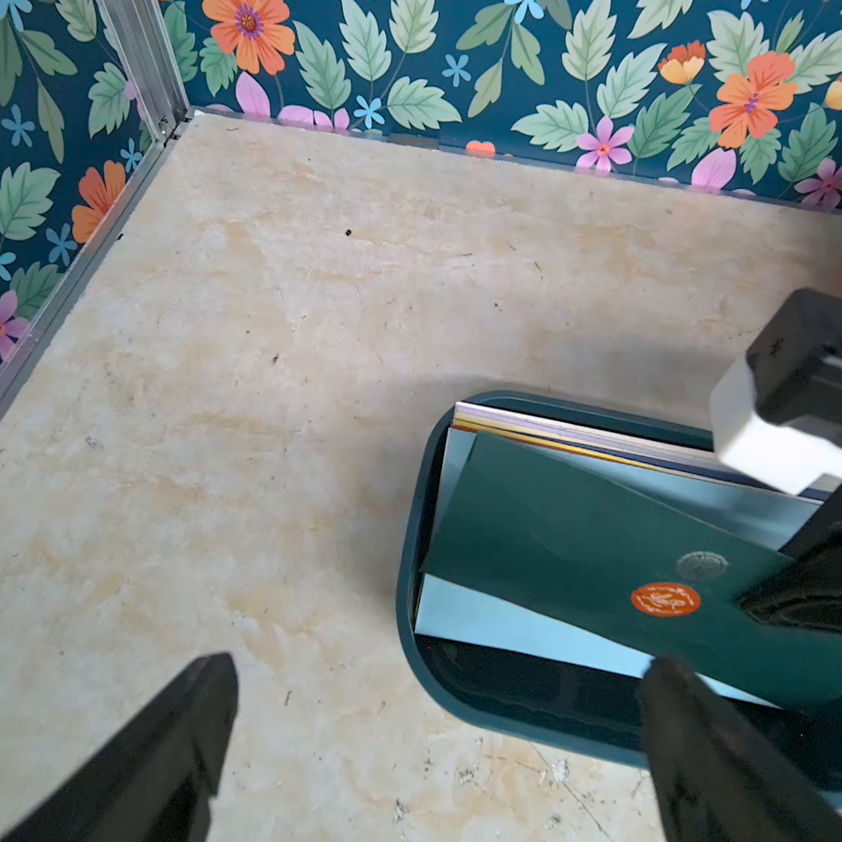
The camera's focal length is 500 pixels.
To center on the dark green envelope, the arm must translate right.
The forward distance from the fingertips along the gripper's pointing direction to the dark green envelope is 4.0 inches.
